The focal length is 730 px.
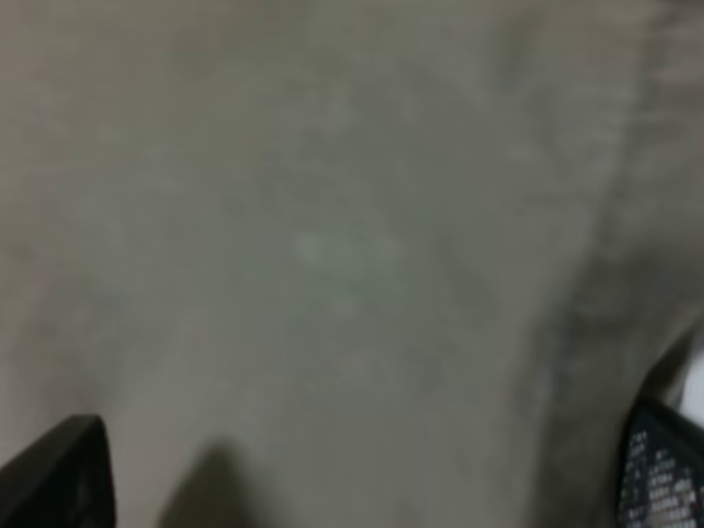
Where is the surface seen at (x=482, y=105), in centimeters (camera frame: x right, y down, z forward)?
(2.0, -2.5, 11.6)

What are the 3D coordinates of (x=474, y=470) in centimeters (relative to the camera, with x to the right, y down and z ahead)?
(1.9, 3.2, 11.5)

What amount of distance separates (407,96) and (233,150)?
0.032 m

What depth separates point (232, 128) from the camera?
0.419 ft

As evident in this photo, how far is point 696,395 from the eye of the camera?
0.360ft

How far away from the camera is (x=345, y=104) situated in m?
0.122

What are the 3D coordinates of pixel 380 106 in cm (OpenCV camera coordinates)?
(0.5, -2.6, 12.1)

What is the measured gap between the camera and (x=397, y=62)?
0.120 metres

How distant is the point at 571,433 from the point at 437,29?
6.6 cm

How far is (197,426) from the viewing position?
13.0 centimetres

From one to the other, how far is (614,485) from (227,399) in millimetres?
64

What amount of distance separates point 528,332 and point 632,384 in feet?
0.055

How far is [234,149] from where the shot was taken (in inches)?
5.02

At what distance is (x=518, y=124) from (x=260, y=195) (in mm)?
44

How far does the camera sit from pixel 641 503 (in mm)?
106

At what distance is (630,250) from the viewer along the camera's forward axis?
111 mm

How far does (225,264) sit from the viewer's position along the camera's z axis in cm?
12.8

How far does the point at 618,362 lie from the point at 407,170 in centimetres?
4.4
